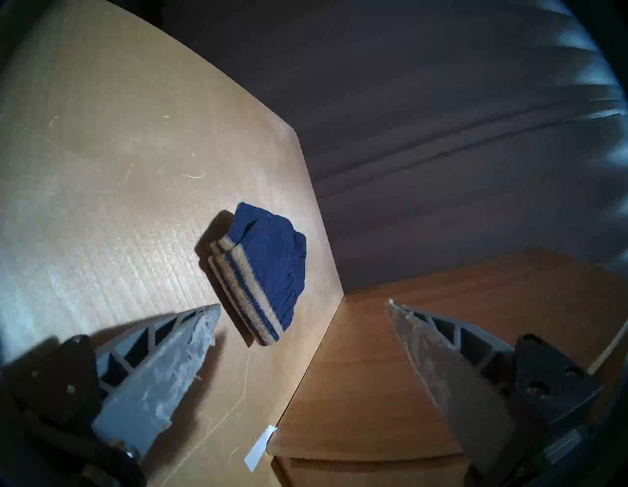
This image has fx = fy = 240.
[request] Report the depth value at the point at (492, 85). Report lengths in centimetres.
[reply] 75 cm
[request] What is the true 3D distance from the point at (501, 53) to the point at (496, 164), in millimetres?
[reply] 469 mm
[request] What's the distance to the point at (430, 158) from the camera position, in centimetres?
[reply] 84 cm
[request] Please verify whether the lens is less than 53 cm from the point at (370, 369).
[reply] yep
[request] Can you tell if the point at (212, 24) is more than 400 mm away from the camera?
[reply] yep
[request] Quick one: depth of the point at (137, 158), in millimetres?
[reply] 133 mm
